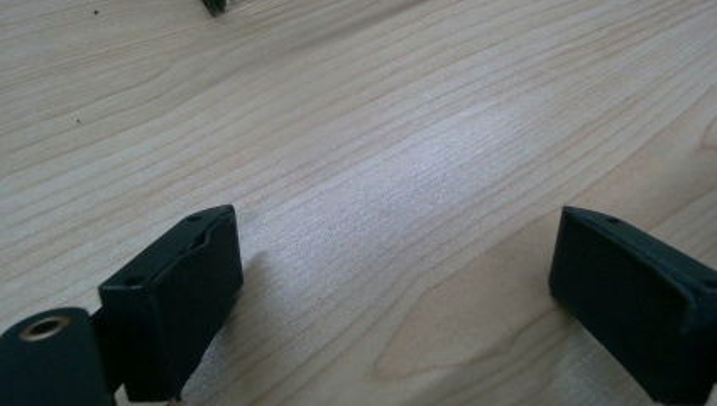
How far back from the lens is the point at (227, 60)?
141 mm
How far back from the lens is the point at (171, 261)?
64 mm
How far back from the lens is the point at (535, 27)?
149 mm
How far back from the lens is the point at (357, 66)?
139 mm
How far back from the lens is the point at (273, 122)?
127 mm
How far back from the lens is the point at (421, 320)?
96 mm
